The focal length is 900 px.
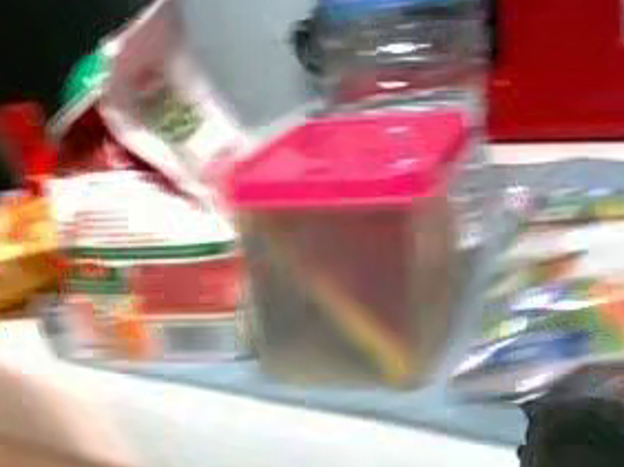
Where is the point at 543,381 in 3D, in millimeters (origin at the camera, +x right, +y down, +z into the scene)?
(58, 38, 239)

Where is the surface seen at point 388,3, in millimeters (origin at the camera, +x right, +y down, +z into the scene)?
(25, -79, 330)

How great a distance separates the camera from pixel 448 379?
0.251 meters

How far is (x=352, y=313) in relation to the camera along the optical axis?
0.253 metres

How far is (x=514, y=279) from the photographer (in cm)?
28.7

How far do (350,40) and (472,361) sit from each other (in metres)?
0.139

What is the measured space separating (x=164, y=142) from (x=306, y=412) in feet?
0.319

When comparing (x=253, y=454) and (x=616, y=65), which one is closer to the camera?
(x=253, y=454)

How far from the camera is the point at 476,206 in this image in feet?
1.013

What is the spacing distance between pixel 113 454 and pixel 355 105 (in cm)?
15.7

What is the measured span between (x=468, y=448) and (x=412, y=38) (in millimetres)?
157

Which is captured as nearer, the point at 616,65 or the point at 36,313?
the point at 36,313

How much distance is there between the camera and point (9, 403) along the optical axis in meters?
0.318

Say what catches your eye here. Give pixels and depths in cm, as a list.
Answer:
- red-and-white carton (133, 229): 27.5 cm

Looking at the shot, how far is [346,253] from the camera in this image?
246 mm

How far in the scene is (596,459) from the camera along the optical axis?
0.296 ft

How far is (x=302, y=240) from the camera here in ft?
0.813
